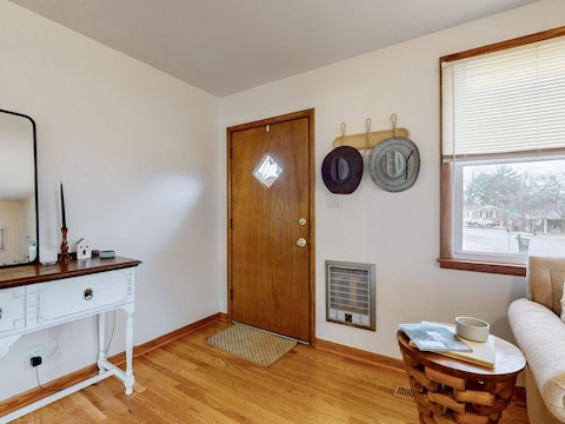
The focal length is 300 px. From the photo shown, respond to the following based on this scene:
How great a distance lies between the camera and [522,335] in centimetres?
133

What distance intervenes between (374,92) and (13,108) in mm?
2396

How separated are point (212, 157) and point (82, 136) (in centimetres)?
124

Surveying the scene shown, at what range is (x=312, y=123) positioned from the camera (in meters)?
2.57

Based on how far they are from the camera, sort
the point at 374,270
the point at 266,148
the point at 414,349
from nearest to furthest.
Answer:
the point at 414,349 < the point at 374,270 < the point at 266,148

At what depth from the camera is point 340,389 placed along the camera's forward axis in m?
1.99

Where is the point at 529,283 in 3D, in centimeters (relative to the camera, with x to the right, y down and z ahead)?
(134, 39, 169)

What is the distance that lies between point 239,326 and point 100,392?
133 cm

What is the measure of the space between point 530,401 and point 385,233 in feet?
3.83

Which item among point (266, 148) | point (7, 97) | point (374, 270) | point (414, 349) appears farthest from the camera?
point (266, 148)

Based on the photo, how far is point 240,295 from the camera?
119 inches

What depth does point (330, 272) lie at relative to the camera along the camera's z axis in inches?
98.9

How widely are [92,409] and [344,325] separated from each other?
179cm

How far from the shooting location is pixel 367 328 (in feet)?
7.69

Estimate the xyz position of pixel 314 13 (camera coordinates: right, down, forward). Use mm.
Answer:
(191, -1207, 1834)

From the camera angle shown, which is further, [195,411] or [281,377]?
[281,377]

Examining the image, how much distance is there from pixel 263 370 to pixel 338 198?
1.43m

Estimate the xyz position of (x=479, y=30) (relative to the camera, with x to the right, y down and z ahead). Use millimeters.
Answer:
(1254, -1163, 1976)

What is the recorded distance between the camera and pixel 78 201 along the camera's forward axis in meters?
2.00

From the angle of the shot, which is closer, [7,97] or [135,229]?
[7,97]

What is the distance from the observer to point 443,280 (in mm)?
2093

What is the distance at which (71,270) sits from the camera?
5.06 feet

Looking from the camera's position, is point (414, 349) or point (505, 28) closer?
point (414, 349)
